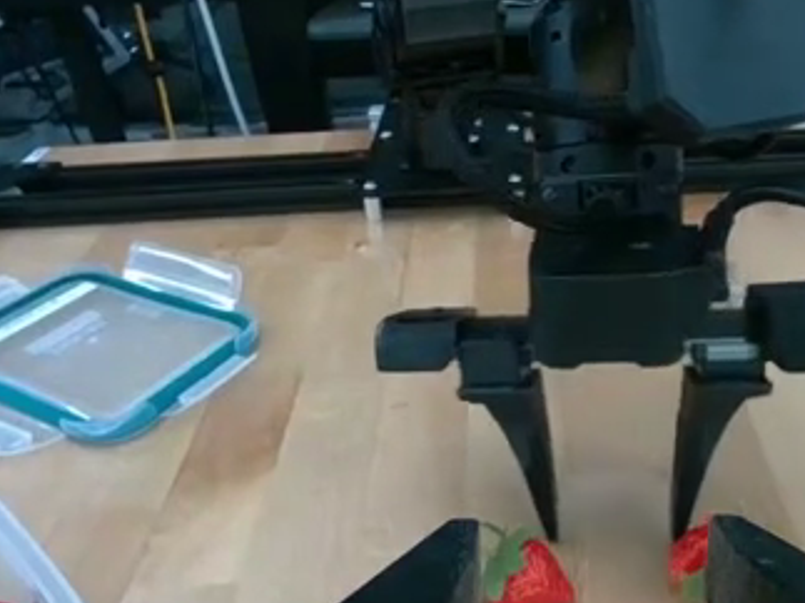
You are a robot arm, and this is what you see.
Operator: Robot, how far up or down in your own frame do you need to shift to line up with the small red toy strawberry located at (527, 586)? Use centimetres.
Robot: down: 10.8
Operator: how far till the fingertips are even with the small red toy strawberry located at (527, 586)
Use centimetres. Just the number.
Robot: 16.9
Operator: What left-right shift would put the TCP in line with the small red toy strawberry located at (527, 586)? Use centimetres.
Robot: left: 0.7
